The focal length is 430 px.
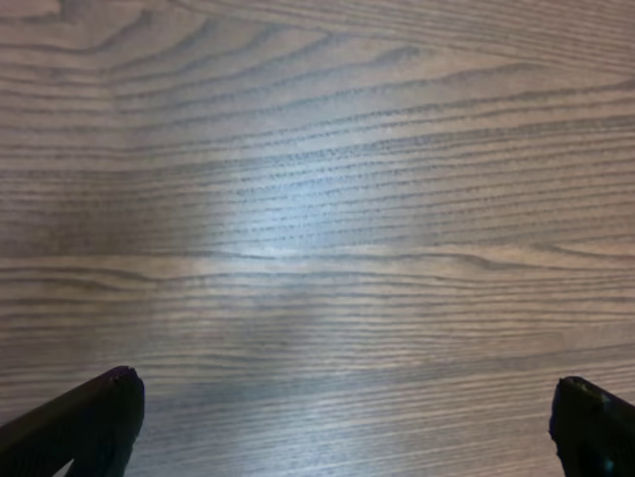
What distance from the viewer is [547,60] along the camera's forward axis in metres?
0.275

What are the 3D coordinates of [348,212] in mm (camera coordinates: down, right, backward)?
(-15, 18, -244)

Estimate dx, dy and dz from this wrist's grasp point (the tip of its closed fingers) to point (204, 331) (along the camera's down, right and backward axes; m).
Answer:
(0.014, -0.065, -0.132)

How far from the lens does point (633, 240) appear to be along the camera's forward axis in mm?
296

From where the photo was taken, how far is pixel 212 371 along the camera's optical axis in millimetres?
229

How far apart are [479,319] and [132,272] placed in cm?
20.3

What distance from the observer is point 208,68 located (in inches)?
8.88

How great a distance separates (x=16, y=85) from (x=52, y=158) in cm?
3.5

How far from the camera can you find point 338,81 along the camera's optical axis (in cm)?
24.2

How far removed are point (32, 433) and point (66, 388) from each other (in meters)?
0.169

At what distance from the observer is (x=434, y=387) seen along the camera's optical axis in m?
0.259

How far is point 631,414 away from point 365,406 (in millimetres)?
194

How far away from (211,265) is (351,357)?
0.308ft

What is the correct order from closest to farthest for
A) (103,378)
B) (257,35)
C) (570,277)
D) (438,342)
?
1. (103,378)
2. (257,35)
3. (438,342)
4. (570,277)

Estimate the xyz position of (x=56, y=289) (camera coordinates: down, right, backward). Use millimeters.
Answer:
(24, -123, -211)

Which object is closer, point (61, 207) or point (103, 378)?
point (103, 378)

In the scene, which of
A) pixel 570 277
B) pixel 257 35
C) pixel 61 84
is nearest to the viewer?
pixel 61 84

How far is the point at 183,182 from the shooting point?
0.224 m

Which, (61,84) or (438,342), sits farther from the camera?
(438,342)

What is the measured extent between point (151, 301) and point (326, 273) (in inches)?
3.58

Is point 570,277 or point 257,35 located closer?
point 257,35

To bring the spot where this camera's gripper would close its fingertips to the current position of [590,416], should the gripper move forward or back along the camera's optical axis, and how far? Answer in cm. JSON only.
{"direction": "back", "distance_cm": 1.8}

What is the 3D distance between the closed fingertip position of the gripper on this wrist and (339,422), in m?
0.167

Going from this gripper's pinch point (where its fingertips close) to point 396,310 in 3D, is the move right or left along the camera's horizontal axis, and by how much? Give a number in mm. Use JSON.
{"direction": "right", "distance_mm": 40}

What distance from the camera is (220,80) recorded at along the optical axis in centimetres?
22.7

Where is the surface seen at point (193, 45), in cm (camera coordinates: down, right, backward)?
(-9.8, -6.3, -22.4)

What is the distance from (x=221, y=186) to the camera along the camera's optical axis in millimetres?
228
